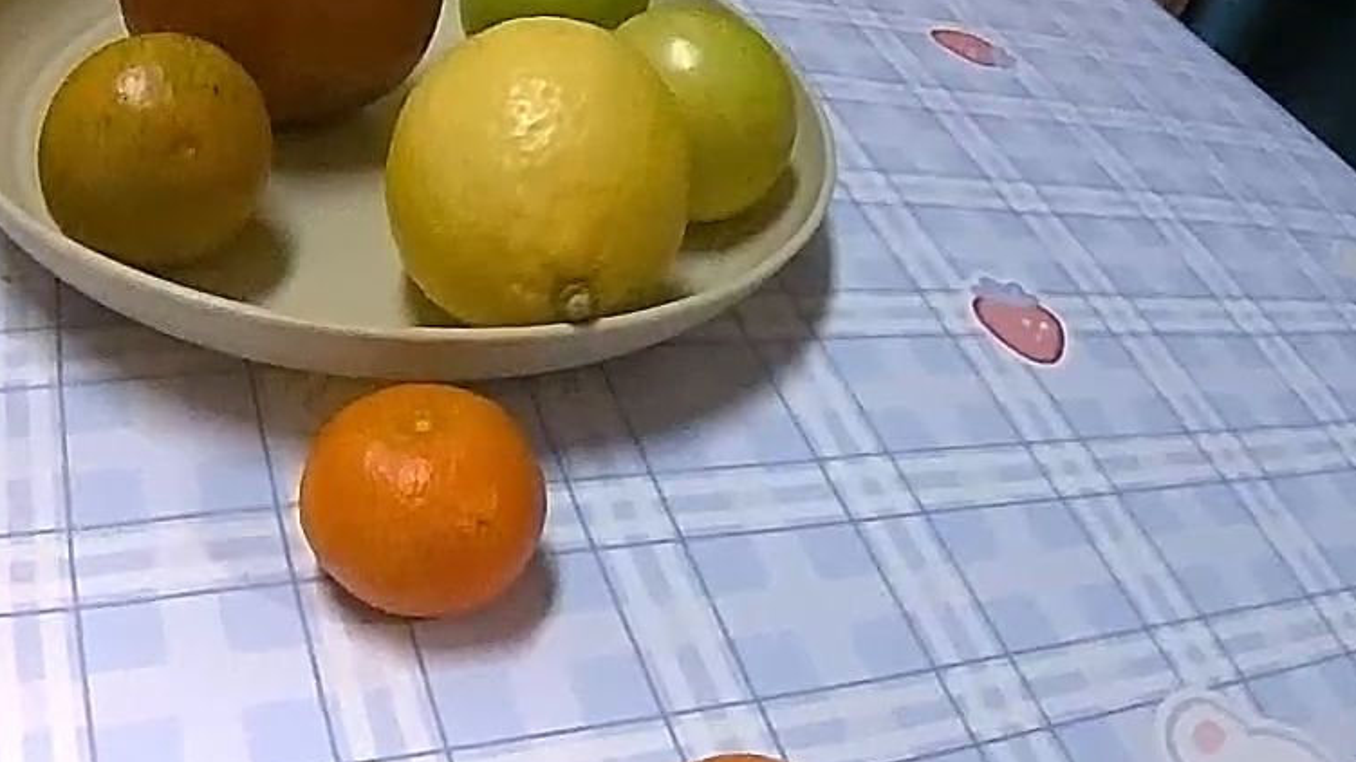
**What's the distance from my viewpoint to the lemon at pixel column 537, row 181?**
It's 21.0 centimeters away.

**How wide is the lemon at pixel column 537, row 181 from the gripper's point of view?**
Approximately 5.2 centimeters.

